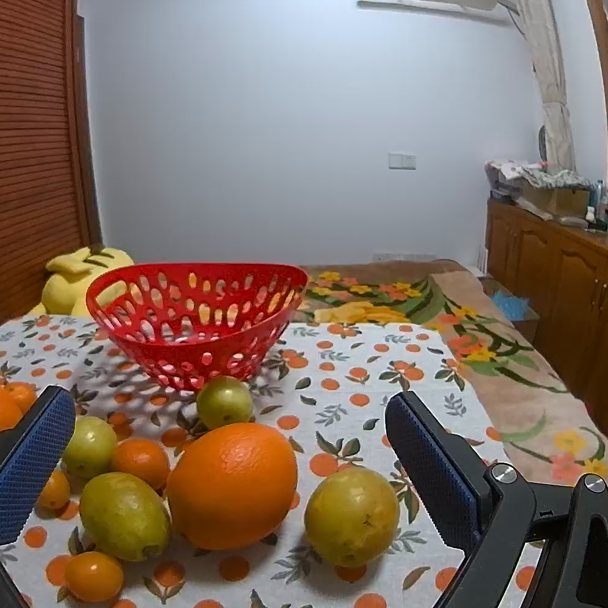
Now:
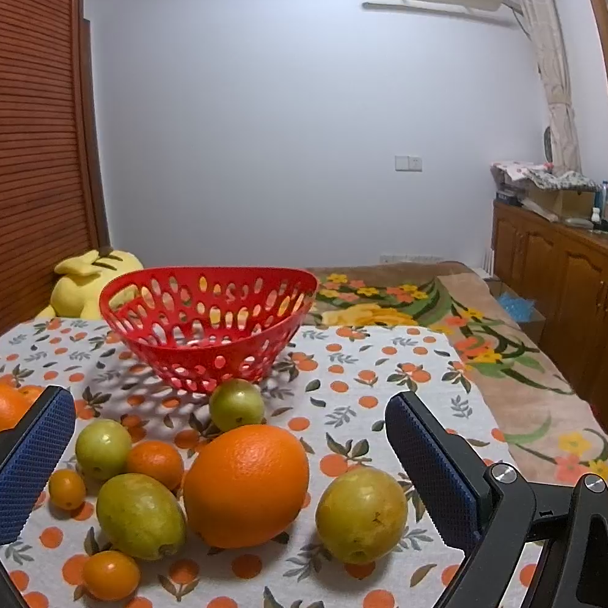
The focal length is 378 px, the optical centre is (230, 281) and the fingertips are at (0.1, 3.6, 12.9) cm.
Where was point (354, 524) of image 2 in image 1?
[344, 526]
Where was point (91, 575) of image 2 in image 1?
[75, 576]
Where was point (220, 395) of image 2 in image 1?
[207, 393]
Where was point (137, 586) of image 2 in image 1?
[121, 588]
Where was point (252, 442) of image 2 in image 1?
[238, 440]
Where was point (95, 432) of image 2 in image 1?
[79, 429]
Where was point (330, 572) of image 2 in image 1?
[320, 575]
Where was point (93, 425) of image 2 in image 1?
[79, 423]
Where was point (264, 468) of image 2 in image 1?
[250, 468]
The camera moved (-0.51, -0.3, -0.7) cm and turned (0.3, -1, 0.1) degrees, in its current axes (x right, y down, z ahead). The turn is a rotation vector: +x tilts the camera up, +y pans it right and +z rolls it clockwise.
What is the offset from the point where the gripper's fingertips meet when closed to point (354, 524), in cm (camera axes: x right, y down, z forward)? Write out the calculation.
Match in image 1: (344, 526)
Lens distortion: too large to triangulate
Estimated depth ≈ 17.7 cm
Right of the camera ≈ 7.2 cm
Down from the camera ≈ 14.1 cm
From the fingertips = (right, down, depth) − fingertips = (7.2, 14.1, 17.7) − (0.1, 3.6, 12.9) = (7.1, 10.5, 4.8) cm
Between the fingers? no
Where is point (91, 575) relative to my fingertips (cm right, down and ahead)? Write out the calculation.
Match in image 1: (75, 576)
Lens distortion: too large to triangulate
Estimated depth ≈ 16.5 cm
Right of the camera ≈ -8.4 cm
Down from the camera ≈ 17.8 cm
From the fingertips = (right, down, depth) − fingertips = (-8.4, 17.8, 16.5) − (0.1, 3.6, 12.9) = (-8.5, 14.2, 3.6) cm
Between the fingers? no
